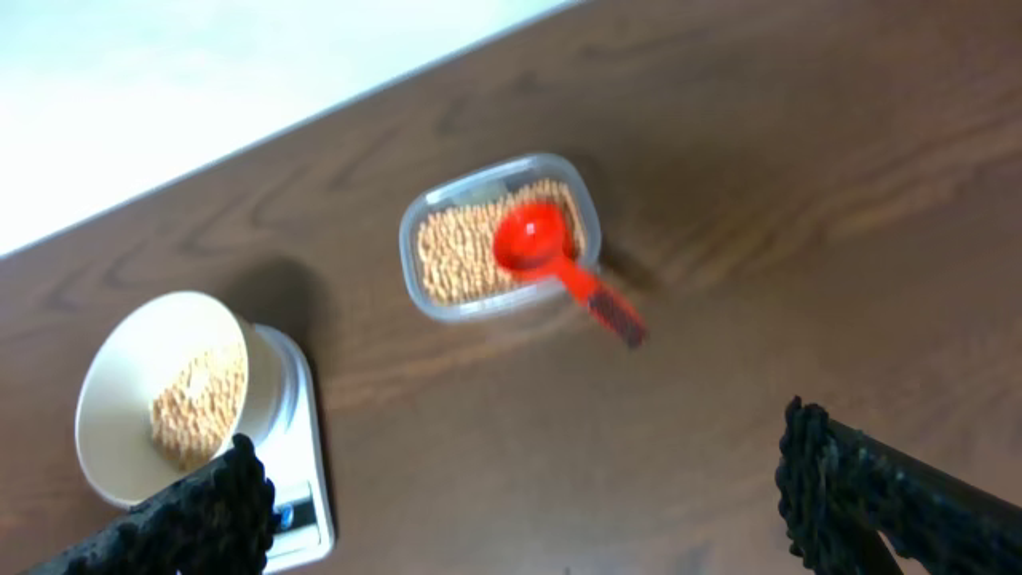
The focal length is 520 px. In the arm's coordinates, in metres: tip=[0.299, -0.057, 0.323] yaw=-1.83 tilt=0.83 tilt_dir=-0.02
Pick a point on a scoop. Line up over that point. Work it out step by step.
Scoop: at (530, 238)
Where the gripper would land: (615, 486)
Gap right in the image ≈ -0.053 m
Gap up in the image ≈ 0.190 m
Image right, in the arm's axes = (cos(yaw), sin(yaw)) = (cos(-1.83), sin(-1.83)) = (-0.256, -0.967)
Image up, in the arm's axes = (-sin(yaw), cos(yaw)) = (0.967, -0.256)
Move = gap right * image right + gap up * image up = -0.053 * (-0.256, -0.967) + 0.190 * (0.967, -0.256) = (0.197, 0.003) m
Target = tip + move = (0.299, -0.057) + (0.197, 0.003) = (0.496, -0.054) m
Distance to move = sqrt(0.197^2 + 0.003^2) = 0.197 m
Lined up already (within 0.02 m)? 0.197 >= 0.02, so no
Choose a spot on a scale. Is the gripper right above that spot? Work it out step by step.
Scale: at (289, 452)
Where the gripper would land: (615, 486)
Gap right in the image ≈ -0.276 m
Gap up in the image ≈ 0.024 m
Image right, in the arm's axes = (cos(yaw), sin(yaw)) = (cos(-1.83), sin(-1.83)) = (-0.256, -0.967)
Image up, in the arm's axes = (-sin(yaw), cos(yaw)) = (0.967, -0.256)
Move = gap right * image right + gap up * image up = -0.276 * (-0.256, -0.967) + 0.024 * (0.967, -0.256) = (0.094, 0.261) m
Target = tip + move = (0.299, -0.057) + (0.094, 0.261) = (0.393, 0.204) m
Distance to move = sqrt(0.094^2 + 0.261^2) = 0.277 m
Lined up (within 0.02 m)? 0.277 >= 0.02, so no
